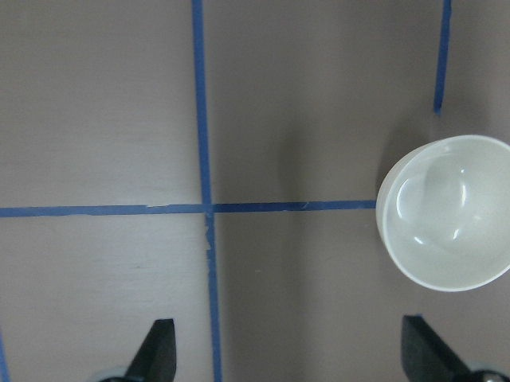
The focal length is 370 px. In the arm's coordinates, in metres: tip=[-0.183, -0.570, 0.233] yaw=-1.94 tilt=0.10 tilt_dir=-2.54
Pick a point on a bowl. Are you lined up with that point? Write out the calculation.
Bowl: pixel (443, 204)
Where the gripper would land: (252, 210)
Error right in the image ≈ 0.208 m
Error up in the image ≈ 0.000 m
Image right, in the arm's axes = (cos(yaw), sin(yaw)) = (cos(-1.94), sin(-1.94)) = (-0.361, -0.933)
Image up, in the arm's axes = (-sin(yaw), cos(yaw)) = (0.933, -0.361)
Move = error right × image right + error up × image up = 0.208 × (-0.361, -0.933) + 0.000 × (0.933, -0.361) = (-0.075, -0.194) m
New position = tip + move = (-0.183, -0.570) + (-0.075, -0.194) = (-0.258, -0.764) m
Distance to move = √((-0.075)² + (-0.194)²) = 0.208 m
Lined up (within 0.02 m)? 0.208 ≥ 0.02, so no
